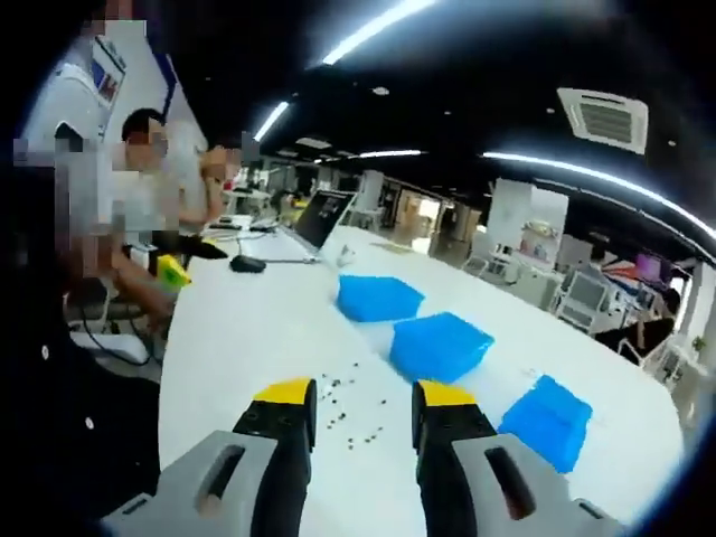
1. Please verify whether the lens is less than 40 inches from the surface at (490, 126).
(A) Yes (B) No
(B)
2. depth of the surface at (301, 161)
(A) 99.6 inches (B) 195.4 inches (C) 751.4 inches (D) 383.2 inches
(B)
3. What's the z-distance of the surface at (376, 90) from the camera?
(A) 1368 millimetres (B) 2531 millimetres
(B)
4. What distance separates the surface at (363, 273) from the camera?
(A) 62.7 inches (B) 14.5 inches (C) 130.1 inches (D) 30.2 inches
(D)
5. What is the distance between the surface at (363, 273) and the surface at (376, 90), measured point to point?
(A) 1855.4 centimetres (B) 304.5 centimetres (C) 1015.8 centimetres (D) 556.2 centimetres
(B)
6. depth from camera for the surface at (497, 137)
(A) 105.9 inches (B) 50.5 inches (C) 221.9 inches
(A)
